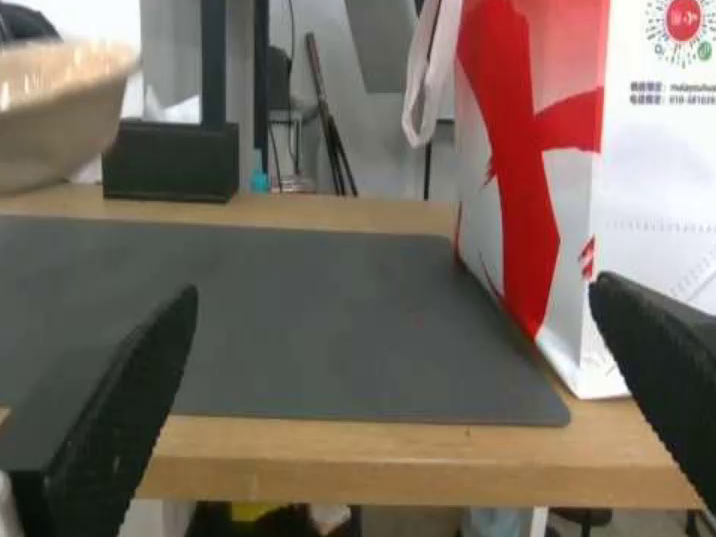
> What's the range from the camera to pixel <188, 159>? [cm]
78.7 centimeters.
> What's the range from the camera to pixel <27, 322>? [cm]
39.3 centimeters.
> What's the range from the camera to pixel <696, 146>? [cm]
30.2 centimeters.
> What's the range from the camera to pixel <381, 475>? [cm]
27.2 centimeters.
> What's the range from the camera to pixel <277, 302>? [cm]
45.6 centimeters.
